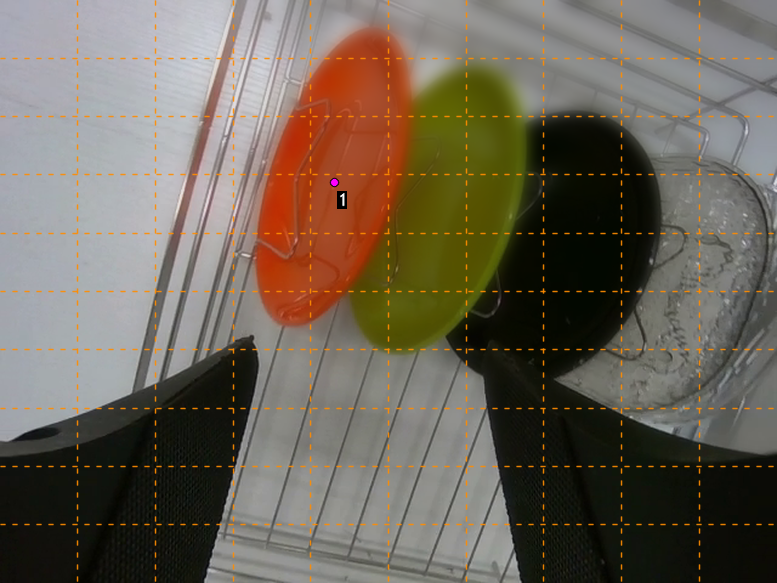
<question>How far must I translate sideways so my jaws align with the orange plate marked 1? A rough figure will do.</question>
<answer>Left: 20 millimetres</answer>
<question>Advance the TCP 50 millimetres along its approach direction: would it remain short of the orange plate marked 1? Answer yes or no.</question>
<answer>Yes</answer>
